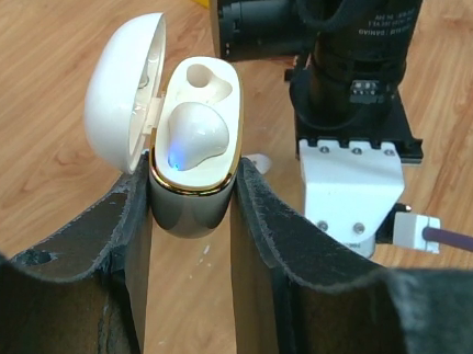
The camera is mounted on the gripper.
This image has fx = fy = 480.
From the image, the width of the earbud at (198, 126) is estimated at 0.015 m.
The lid at (130, 66) appears at a camera distance of 0.111 m.
From where the picture was taken, the charging case at (130, 105) is about 0.106 m away.
The earbud at (198, 126) and the lid at (130, 66) are 0.022 m apart.
